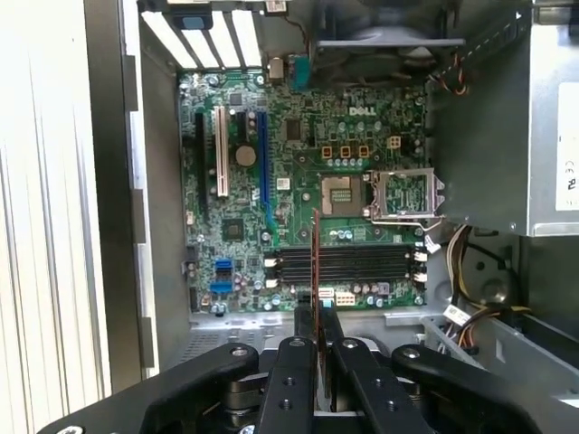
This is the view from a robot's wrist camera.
Question: From where this photo was taken, how far away is the motherboard at <298, 173>?
(A) 35.9cm
(B) 21.0cm
Answer: (A)

Question: From where this photo was taken, how far away is the spot at <67, 127>?
(A) 8.9cm
(B) 18.0cm
(C) 36.5cm
Answer: (C)

Question: From where this photo was taken, how far away is the spot at <271, 199>?
(A) 23.9cm
(B) 36.1cm
Answer: (B)

Question: From where this photo was taken, how far away is the spot at <275, 418>?
(A) 11.4cm
(B) 7.4cm
(C) 17.5cm
(D) 4.8cm
Answer: (B)

Question: From where this photo was taken, how far away is the spot at <149, 49>?
(A) 11.6cm
(B) 28.2cm
(C) 18.1cm
(D) 43.9cm
Answer: (B)

Question: From where this photo was taken, how far away is the spot at <555, 292>?
(A) 3.1cm
(B) 14.8cm
(C) 6.7cm
(D) 32.5cm
Answer: (D)

Question: How far away does the spot at <86, 221> sit from the point where this was shot?
(A) 8.9cm
(B) 18.2cm
(C) 37.4cm
Answer: (C)

Question: From this vantage point, how far off is the spot at <31, 232>?
(A) 19.0cm
(B) 37.5cm
Answer: (B)

